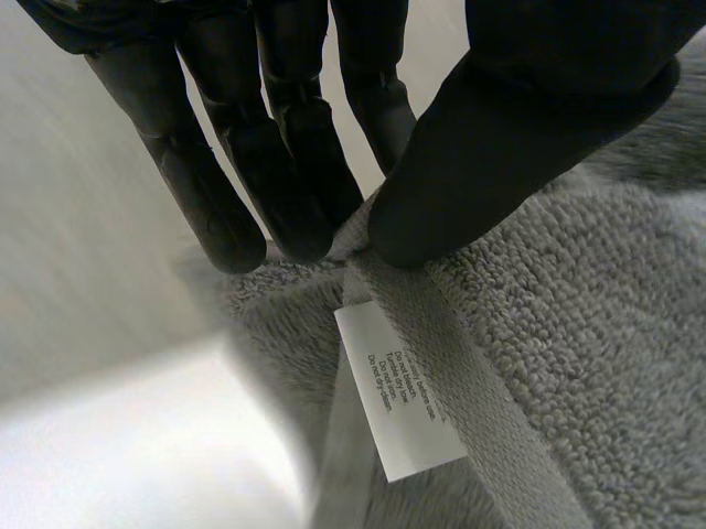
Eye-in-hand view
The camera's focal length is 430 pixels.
Query: Can you tell how far the point at [71, 255] is from the camera?
Result: The distance between the lens and the point at [71, 255] is 0.500 m.
Query: Does the point at [63, 181] appear closer to the camera than the point at [193, 326] in this picture?
Result: yep
Query: distance from camera to the point at [118, 336]?
Result: Looking through the camera, the point at [118, 336] is about 0.538 m away.
Query: What's the spatial distance between the point at [63, 181] and the point at [193, 326]?
Result: The Euclidean distance from the point at [63, 181] to the point at [193, 326] measures 0.234 m.
